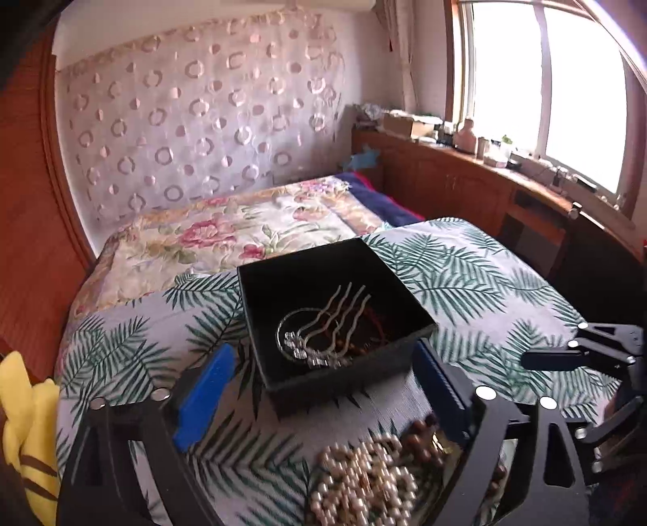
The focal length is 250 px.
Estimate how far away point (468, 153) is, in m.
1.280
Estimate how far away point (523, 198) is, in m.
0.875
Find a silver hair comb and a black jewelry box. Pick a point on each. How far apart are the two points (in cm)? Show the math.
Silver hair comb: at (293, 344), depth ≈ 20.4 cm
Black jewelry box: at (279, 285), depth ≈ 23.8 cm
Offset in the image plane ≈ 5.1 cm
Depth offset = 23.8 − 20.4 = 3.4 cm
Distance = √(offset in the image plane² + depth offset²) = √(5.1² + 3.4²) = 6.1 cm
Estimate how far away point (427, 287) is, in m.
0.278
